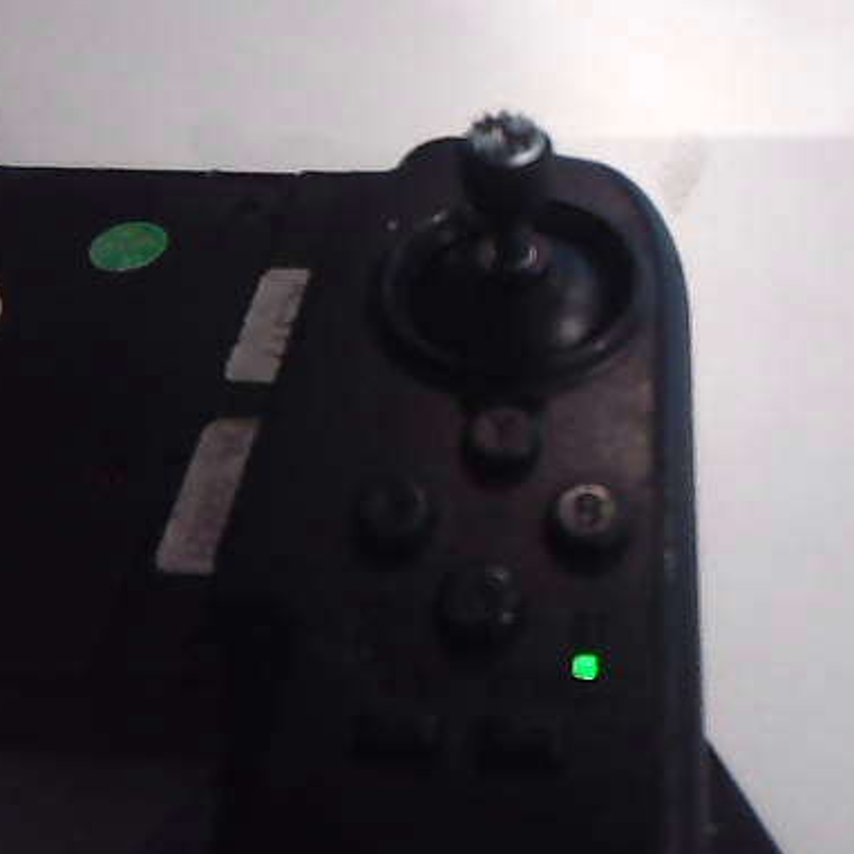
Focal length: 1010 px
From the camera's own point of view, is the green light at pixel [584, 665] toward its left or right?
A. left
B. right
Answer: B
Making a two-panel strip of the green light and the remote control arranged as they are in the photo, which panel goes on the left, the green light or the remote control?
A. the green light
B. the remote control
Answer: B
